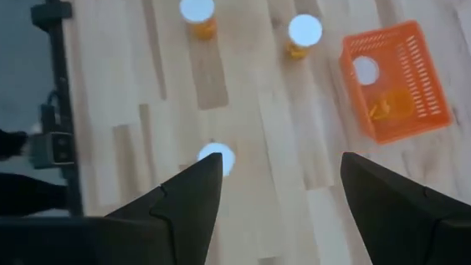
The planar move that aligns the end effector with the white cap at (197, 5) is 9.0 cm to the left and 6.8 cm up.
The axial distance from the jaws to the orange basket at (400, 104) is 29.9 cm.
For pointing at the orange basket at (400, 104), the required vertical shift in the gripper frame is down.
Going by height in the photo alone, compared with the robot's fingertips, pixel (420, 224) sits lower.
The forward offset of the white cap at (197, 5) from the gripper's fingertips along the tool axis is 29.3 cm.
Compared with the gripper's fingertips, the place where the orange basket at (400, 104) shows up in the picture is higher.
